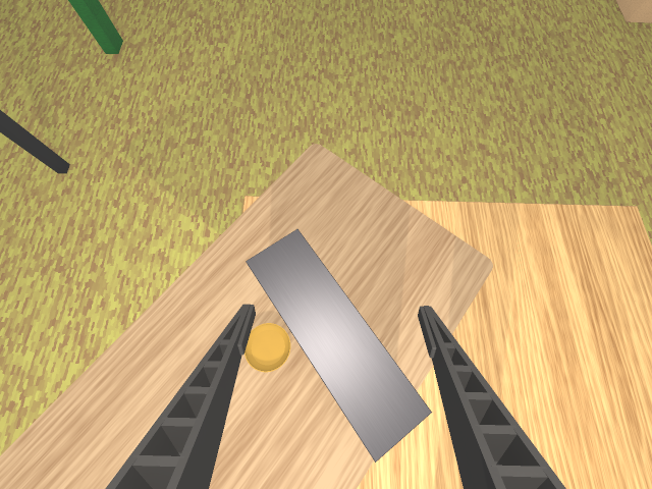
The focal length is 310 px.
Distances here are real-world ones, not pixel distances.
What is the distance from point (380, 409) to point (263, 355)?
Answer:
0.22 m
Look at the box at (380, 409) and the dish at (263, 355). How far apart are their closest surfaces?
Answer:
0.01 m
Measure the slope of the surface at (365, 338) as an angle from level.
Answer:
0 deg
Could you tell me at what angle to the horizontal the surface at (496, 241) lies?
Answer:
0 deg
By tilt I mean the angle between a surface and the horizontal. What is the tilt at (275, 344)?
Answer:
0 deg
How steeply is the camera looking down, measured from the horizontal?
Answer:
70 deg
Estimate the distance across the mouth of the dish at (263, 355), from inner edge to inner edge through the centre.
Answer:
0.07 m
